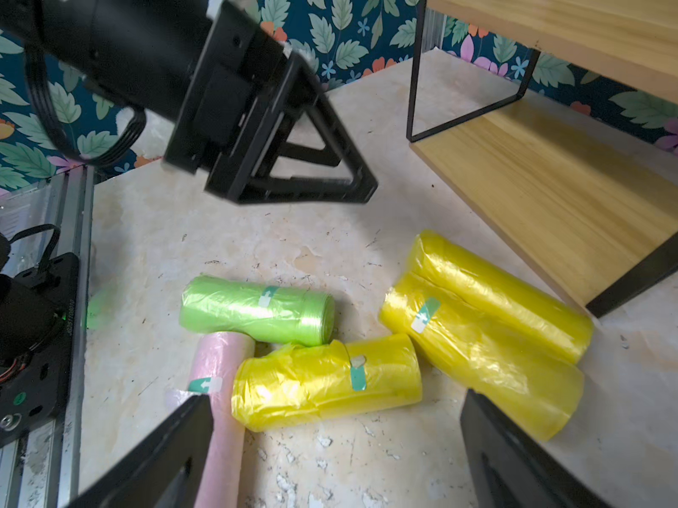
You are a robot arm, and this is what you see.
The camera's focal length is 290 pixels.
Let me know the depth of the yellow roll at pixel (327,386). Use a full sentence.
As far as I can tell, the yellow roll at pixel (327,386) is 20.4 centimeters from the camera.

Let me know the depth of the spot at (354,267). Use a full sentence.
As far as I can tell, the spot at (354,267) is 31.7 centimeters from the camera.

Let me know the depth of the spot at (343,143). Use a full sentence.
As far as I can tell, the spot at (343,143) is 15.2 centimeters from the camera.

